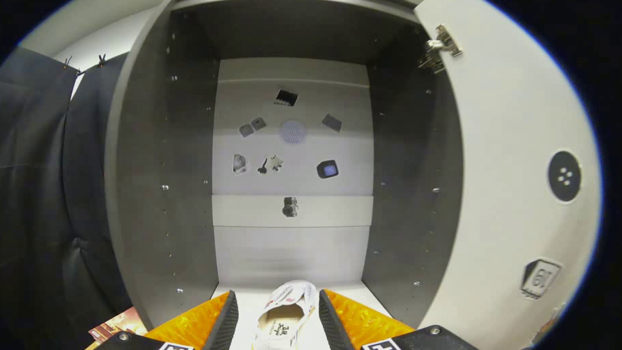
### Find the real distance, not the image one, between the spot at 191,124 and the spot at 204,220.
19.7 cm

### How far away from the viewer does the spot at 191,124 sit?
31.1 cm

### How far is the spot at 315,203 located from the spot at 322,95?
27.3 cm

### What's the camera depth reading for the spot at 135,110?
16.0 cm

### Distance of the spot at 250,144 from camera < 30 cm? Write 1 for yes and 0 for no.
0

